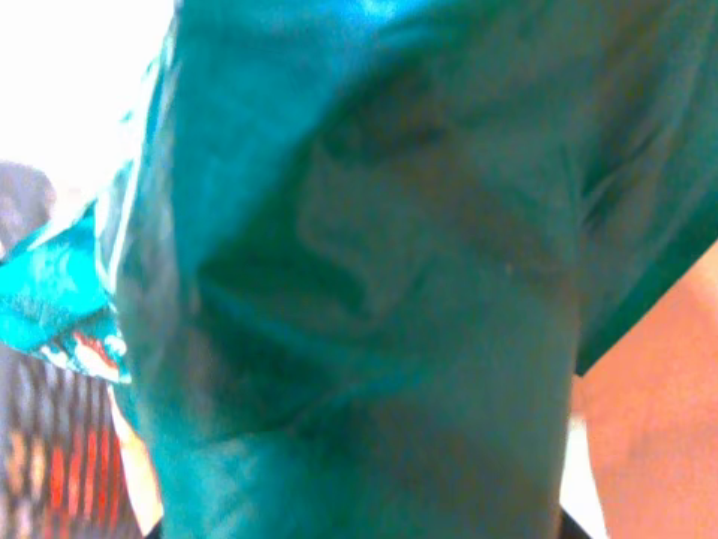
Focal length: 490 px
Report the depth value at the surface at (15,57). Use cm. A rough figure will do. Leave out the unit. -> 54
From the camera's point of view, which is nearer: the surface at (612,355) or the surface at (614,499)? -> surface at (614,499)
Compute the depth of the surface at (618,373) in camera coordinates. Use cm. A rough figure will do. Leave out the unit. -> 50
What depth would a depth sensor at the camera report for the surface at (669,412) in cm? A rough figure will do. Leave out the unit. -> 47
